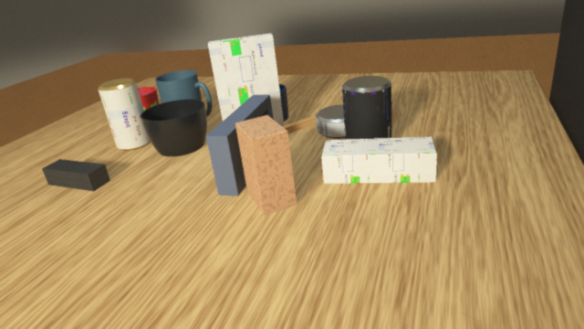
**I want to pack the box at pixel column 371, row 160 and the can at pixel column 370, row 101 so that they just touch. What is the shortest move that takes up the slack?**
about 2.5 centimetres

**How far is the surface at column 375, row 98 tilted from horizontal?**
about 90 deg

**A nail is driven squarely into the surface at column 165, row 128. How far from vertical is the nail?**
about 86 deg

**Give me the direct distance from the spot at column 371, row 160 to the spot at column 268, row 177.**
about 14.6 centimetres

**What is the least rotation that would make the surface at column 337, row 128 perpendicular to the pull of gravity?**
about 90 deg

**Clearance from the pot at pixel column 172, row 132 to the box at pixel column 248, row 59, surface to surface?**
about 2.6 centimetres

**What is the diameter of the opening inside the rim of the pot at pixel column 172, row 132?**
about 10.8 centimetres

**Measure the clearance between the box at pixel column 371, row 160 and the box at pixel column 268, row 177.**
about 5.6 centimetres

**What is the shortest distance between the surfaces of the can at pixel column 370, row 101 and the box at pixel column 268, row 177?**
about 13.6 centimetres

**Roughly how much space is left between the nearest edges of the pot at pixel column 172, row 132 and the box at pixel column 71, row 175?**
about 9.1 centimetres

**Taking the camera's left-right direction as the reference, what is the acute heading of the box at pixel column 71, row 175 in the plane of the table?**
about 23 deg

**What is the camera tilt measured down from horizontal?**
about 26 deg

